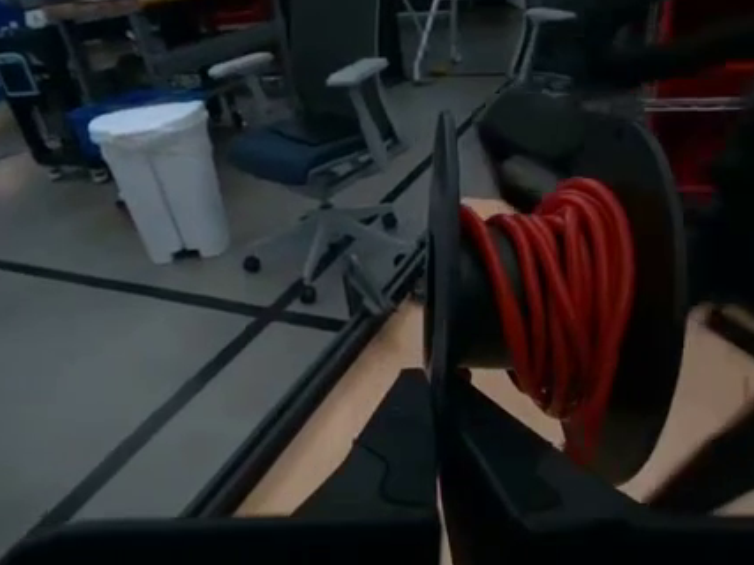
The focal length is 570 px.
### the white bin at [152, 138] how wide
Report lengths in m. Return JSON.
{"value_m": 0.388}

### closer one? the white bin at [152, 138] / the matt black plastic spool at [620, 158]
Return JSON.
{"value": "matt black plastic spool"}

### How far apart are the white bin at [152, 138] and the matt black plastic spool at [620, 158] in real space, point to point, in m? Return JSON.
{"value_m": 2.311}

